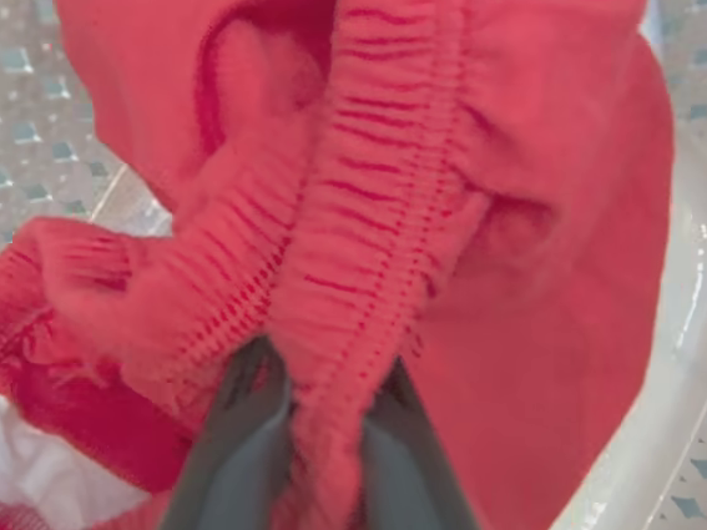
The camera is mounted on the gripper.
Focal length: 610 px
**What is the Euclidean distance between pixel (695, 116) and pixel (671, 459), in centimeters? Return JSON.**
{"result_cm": 9.4}

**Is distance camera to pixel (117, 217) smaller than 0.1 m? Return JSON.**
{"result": false}

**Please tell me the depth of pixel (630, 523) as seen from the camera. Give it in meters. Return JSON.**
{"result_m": 0.171}

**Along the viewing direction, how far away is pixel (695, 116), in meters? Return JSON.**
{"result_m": 0.166}

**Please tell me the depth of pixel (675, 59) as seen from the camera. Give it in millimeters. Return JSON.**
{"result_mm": 157}

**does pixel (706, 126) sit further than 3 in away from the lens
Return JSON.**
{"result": true}

